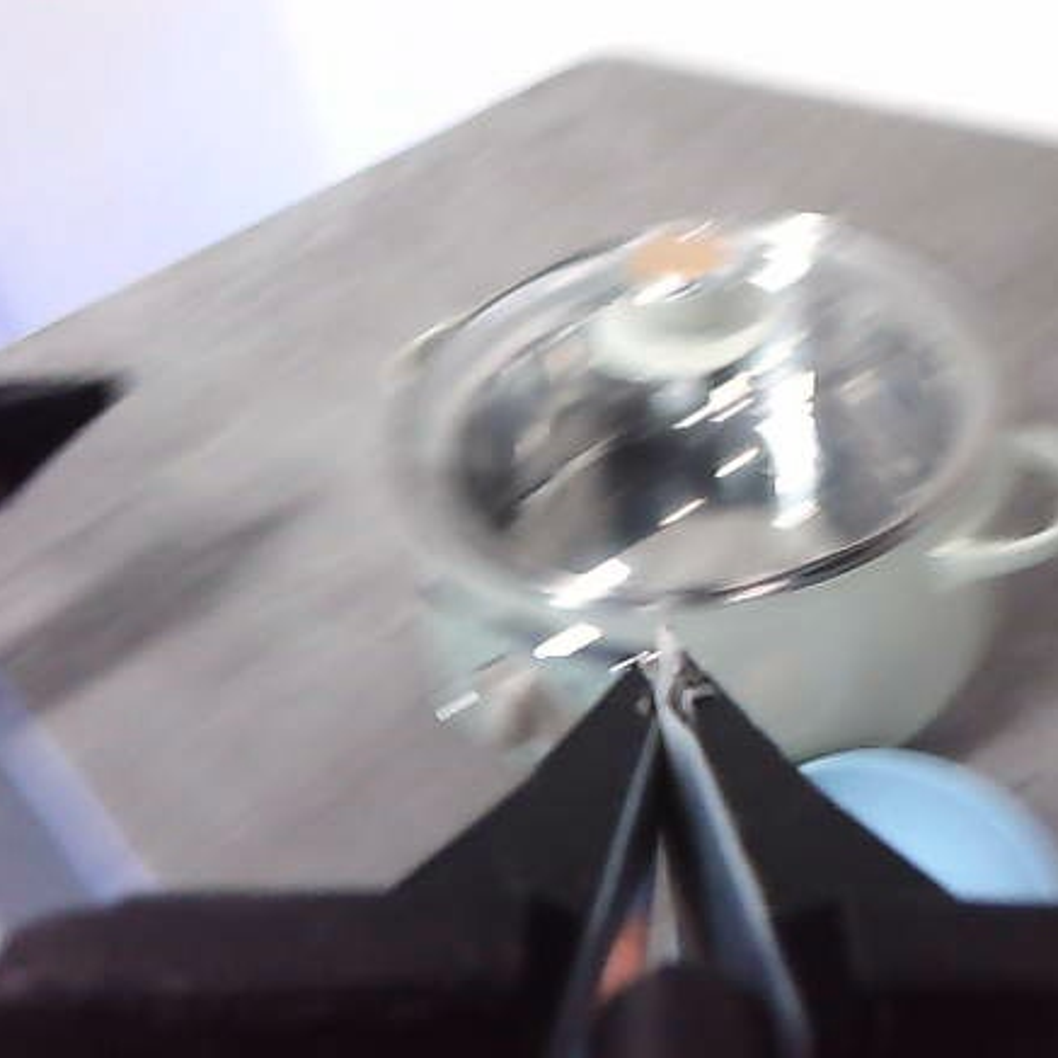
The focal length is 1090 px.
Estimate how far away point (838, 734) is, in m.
0.395
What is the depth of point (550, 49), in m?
1.180
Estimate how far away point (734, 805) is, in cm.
9.3
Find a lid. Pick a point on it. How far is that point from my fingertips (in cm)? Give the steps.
Where the fingertips would meet: pixel (664, 684), depth ≈ 13.4 cm
Lid: pixel (708, 410), depth ≈ 51.0 cm
Forward = object depth - fingertip depth = 51.0 - 13.4 = 37.6 cm
Right of the fingertips ≈ 2.0 cm
Down from the fingertips ≈ -5.6 cm
Distance = sqrt(forward^2 + right^2 + down^2) = sqrt(37.6^2 + 2.0^2 + (-5.6)^2) = 38.1 cm
